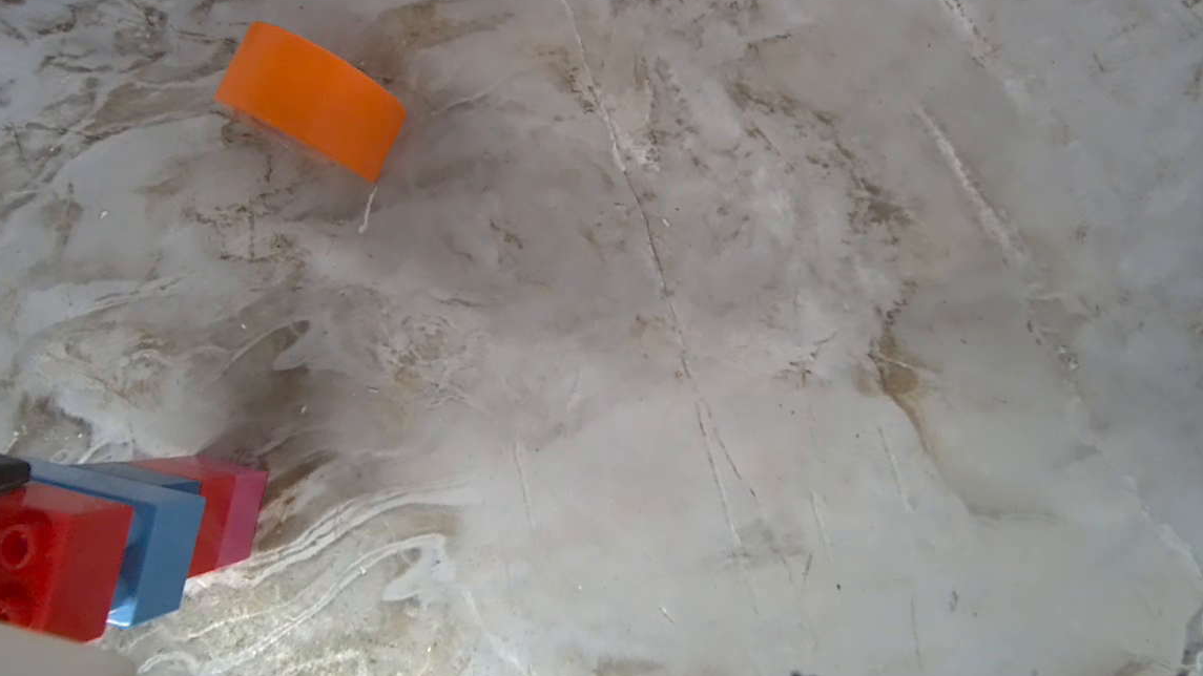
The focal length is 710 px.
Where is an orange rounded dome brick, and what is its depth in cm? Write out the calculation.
Location: (291, 86)
Edges: (294, 139), (337, 57)
Size in pixels = √((337 - 294)² + (139 - 57)²) = 93 px
Real size ≈ 3.2 cm
Distance from the camera = focal length · real size / size in pixels = 710 · 3.2 / 93 = 24.4 cm
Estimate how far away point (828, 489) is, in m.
0.263
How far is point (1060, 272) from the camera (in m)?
0.269
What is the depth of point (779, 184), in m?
0.278
